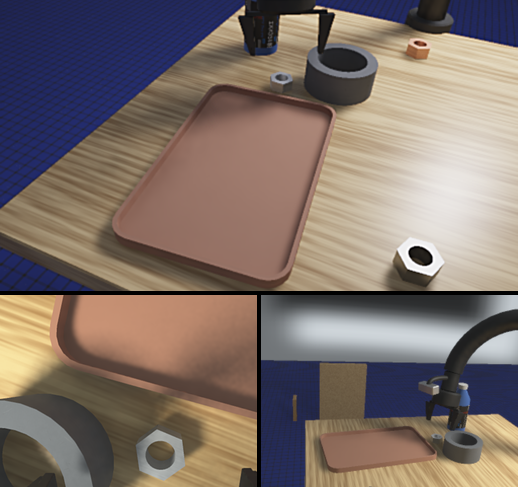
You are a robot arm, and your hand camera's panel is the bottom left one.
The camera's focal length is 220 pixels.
<question>Work out how far pixel (207, 485) is from the camera's viewpoint. [m]</question>
<answer>0.162 m.</answer>
<question>Tell me which of pixel (28, 446) and pixel (185, 375) sits nearer to the lens.</question>
<answer>Pixel (185, 375).</answer>
<question>Tell me how far into the scene the nut at (154, 464) sits, measured from the camera. [m]</question>
<answer>0.158 m.</answer>
<question>Need depth of pixel (238, 409) from the camera. [m]</question>
<answer>0.142 m.</answer>
<question>Which is at a greater distance from the camera, pixel (56, 375) or pixel (216, 379)?</question>
<answer>Pixel (56, 375).</answer>
